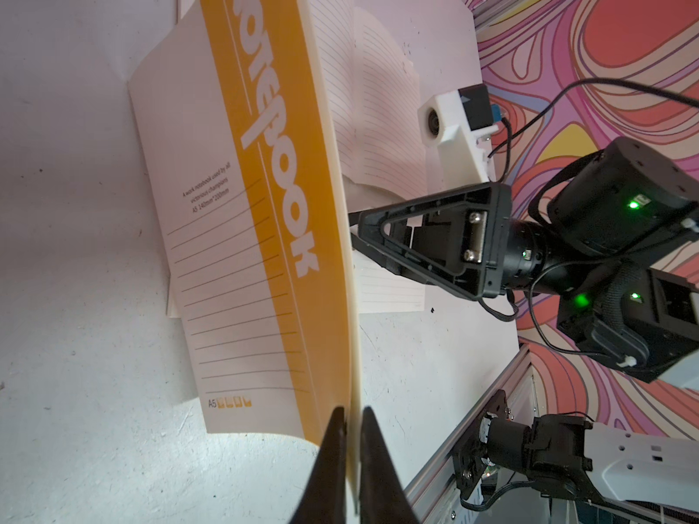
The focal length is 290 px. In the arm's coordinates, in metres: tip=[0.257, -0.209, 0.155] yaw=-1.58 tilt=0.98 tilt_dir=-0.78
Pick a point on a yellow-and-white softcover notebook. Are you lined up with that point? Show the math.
Yellow-and-white softcover notebook: pixel (275, 253)
Going straight down, the gripper lands at: (264, 392)
Error right in the image ≈ -0.013 m, ignoring height (the point only appears right of the landing spot because of the viewpoint)
Error up in the image ≈ 0.054 m
Image right, in the arm's axes = (cos(yaw), sin(yaw)) = (cos(-1.58), sin(-1.58)) = (-0.009, -1.000)
Image up, in the arm's axes = (-sin(yaw), cos(yaw)) = (1.000, -0.009)
Move = error right × image right + error up × image up = -0.013 × (-0.009, -1.000) + 0.054 × (1.000, -0.009) = (0.054, 0.013) m
Target = tip + move = (0.257, -0.209) + (0.054, 0.013) = (0.311, -0.196) m
Length of the move = √(0.054² + 0.013²) = 0.056 m
Lined up (within 0.02 m)? 0.056 ≥ 0.02, so no
